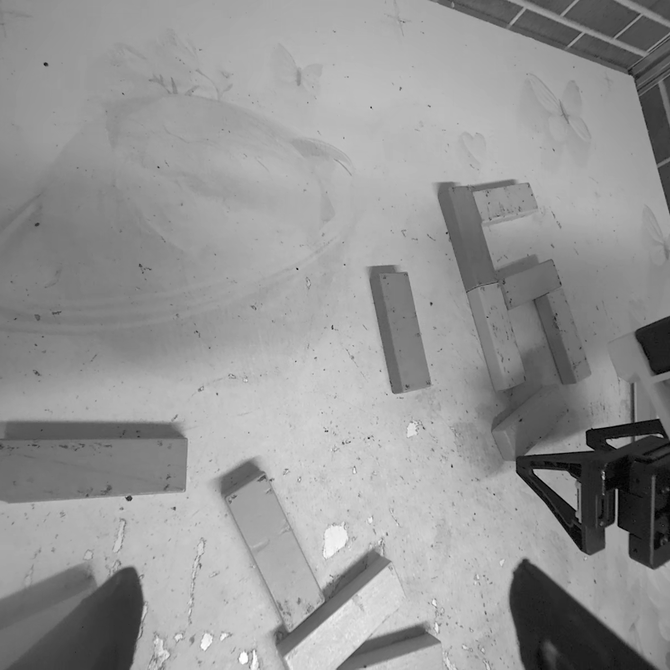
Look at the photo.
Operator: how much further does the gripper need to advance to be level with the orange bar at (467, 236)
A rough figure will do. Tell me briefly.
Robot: Around 11 inches forward.
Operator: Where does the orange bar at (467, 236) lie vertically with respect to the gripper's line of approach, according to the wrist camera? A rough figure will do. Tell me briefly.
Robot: A correction of 1 inch up.
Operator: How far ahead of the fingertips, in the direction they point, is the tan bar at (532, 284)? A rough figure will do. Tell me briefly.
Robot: About 12 inches, forward only.
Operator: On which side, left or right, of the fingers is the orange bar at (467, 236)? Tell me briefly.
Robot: Right, I think.
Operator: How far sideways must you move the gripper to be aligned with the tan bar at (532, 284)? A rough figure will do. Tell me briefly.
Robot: Looks like 8 inches right.
